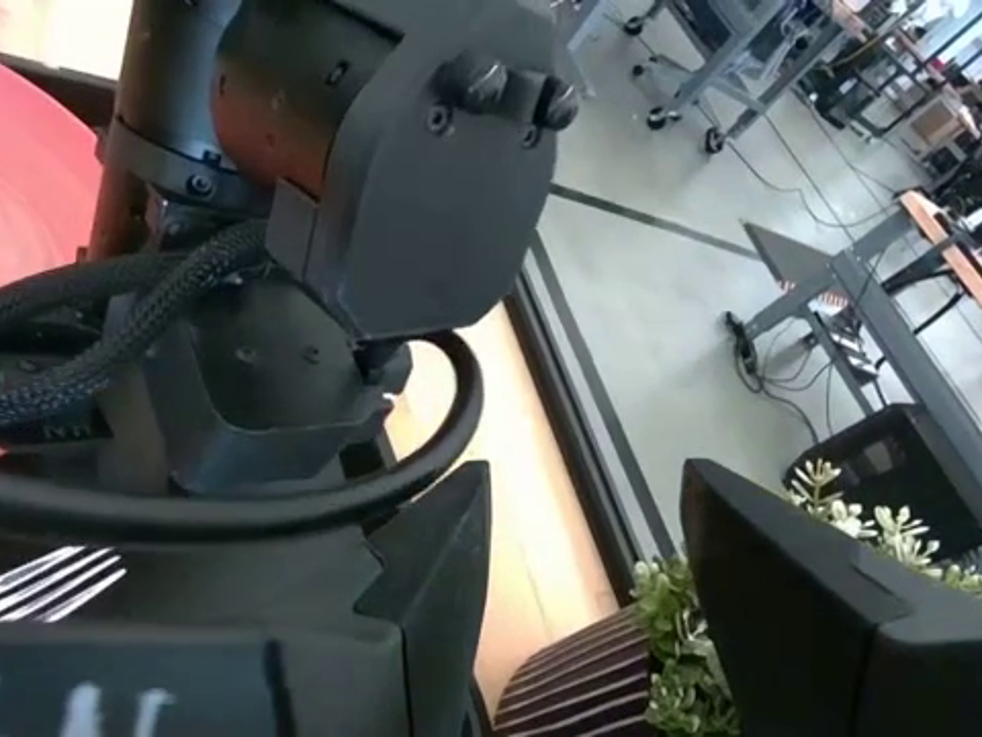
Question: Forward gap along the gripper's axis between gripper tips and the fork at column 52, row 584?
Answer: Approx. 11.0 cm

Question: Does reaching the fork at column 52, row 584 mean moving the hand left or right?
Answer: Left

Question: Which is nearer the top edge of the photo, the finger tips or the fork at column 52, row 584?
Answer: The finger tips

